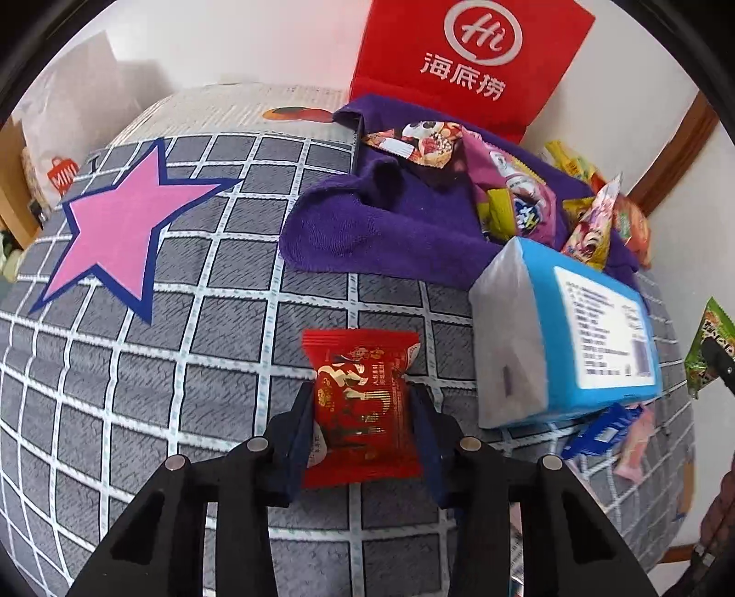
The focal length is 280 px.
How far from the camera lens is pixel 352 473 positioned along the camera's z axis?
10.3 centimetres

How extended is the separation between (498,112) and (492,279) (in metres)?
0.253

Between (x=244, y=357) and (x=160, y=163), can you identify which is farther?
(x=160, y=163)

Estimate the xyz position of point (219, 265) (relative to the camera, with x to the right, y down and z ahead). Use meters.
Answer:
(-0.080, -0.030, 0.142)

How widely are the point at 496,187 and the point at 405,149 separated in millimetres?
75

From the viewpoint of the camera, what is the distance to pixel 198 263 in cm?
13.9

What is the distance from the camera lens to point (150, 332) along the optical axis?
0.116 metres

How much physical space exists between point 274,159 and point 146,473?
8.72 inches

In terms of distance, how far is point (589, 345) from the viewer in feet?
0.336

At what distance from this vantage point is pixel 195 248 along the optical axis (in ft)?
0.466

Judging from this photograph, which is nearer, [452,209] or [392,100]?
[452,209]

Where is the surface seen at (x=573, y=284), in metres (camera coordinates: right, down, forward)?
(0.110, -0.018, 0.116)

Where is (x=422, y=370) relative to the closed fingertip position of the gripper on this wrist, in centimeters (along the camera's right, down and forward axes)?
(3.1, -0.9, 0.9)

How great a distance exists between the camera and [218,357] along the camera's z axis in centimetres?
12.0

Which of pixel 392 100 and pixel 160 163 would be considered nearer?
pixel 160 163

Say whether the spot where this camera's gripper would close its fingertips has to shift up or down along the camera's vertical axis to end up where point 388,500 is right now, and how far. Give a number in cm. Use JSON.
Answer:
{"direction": "down", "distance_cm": 4.7}

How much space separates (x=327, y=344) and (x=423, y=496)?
0.085 m

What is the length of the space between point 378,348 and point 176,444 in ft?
0.338

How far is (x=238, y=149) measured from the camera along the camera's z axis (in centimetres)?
18.6

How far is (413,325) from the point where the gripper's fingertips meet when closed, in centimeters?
4.7

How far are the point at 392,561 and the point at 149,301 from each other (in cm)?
17.9

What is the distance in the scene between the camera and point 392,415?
0.107 meters

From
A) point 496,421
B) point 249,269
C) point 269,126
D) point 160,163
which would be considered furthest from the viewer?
point 269,126

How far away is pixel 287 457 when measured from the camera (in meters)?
0.074

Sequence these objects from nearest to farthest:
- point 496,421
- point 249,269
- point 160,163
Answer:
point 496,421, point 249,269, point 160,163

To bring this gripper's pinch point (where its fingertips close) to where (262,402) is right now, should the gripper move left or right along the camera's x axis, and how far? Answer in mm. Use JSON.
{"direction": "left", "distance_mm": 44}

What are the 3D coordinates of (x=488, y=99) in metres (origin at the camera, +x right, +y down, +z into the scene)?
(0.141, -0.246, 0.222)
